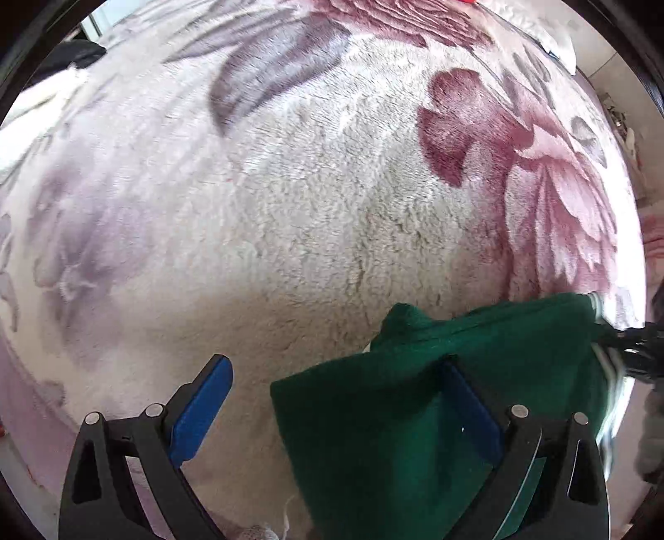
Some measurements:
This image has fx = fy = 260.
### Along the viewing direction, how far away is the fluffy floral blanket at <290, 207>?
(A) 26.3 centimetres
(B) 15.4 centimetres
B

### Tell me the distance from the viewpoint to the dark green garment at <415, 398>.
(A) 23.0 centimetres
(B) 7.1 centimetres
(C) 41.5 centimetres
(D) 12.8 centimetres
D

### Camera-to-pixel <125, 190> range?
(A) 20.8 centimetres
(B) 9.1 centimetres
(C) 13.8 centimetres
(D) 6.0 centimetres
C

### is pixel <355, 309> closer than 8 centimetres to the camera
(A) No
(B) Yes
A

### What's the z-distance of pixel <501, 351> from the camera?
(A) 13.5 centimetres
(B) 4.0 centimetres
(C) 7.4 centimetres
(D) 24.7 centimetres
A

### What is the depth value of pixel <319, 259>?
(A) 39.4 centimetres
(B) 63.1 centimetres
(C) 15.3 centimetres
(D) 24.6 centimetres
C

